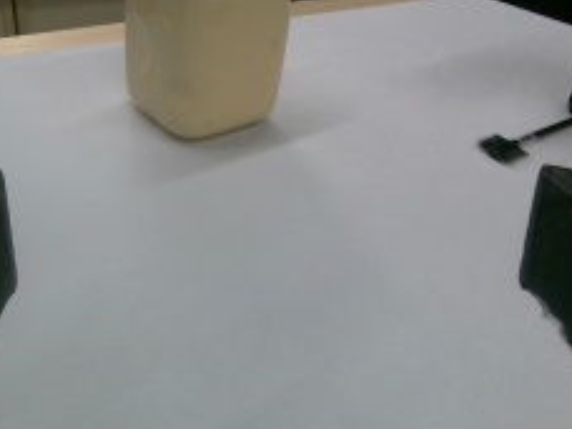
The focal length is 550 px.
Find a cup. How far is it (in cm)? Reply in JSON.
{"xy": [209, 28], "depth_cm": 29.4}
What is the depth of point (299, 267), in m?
0.251
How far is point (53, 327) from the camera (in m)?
0.212
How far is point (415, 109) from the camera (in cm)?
40.3
